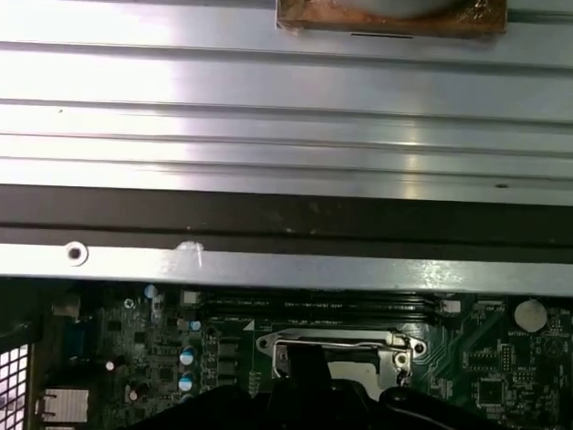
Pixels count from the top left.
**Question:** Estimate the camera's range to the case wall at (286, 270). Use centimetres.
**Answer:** approximately 7.1 cm

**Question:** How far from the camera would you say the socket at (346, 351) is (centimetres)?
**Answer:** approximately 21.2 cm

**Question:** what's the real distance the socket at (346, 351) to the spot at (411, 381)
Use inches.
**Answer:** approximately 1.7 in

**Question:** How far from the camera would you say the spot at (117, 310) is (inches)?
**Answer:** approximately 8.5 in

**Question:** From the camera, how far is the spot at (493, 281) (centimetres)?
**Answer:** approximately 7.2 cm

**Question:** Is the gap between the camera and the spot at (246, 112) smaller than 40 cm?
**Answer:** yes

